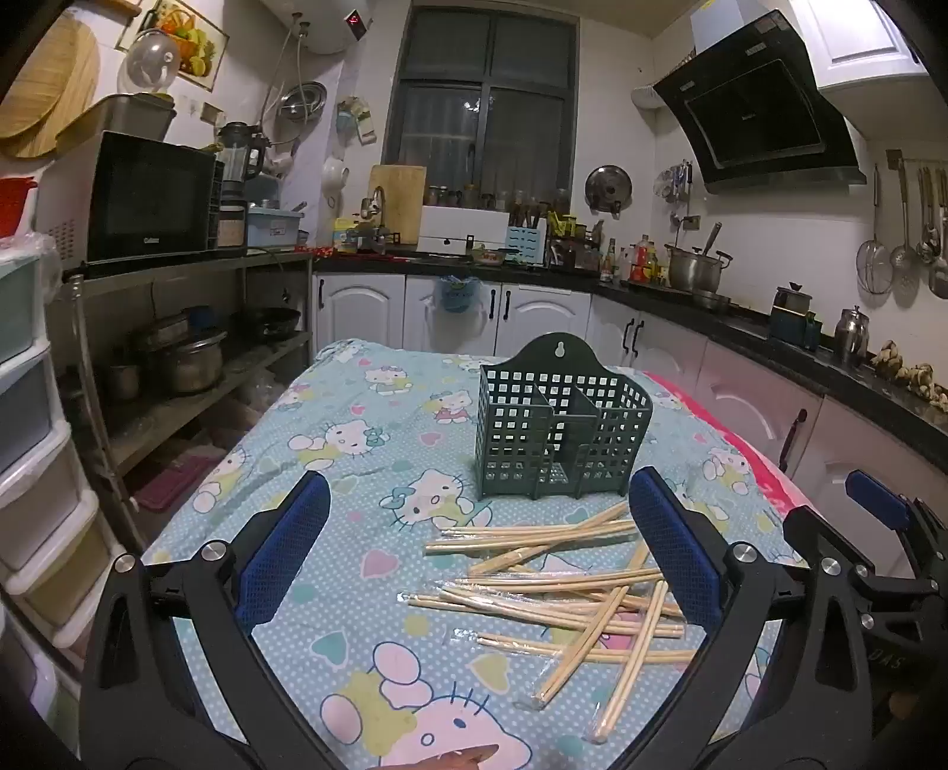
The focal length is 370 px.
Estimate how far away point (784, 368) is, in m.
0.503
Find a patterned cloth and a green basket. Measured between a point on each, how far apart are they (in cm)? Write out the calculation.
Patterned cloth: at (390, 680), depth: about 16.3 cm
Green basket: at (561, 423), depth: about 34.8 cm
Offset across the image: about 19.8 cm
Depth offset = 34.8 - 16.3 = 18.5 cm
Total distance = sqrt(offset across the image^2 + depth offset^2) = sqrt(19.8^2 + 18.5^2) = 27.1 cm
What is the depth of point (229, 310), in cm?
133.1
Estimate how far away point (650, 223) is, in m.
1.920
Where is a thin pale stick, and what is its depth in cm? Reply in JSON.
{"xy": [521, 554], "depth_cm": 27.8}
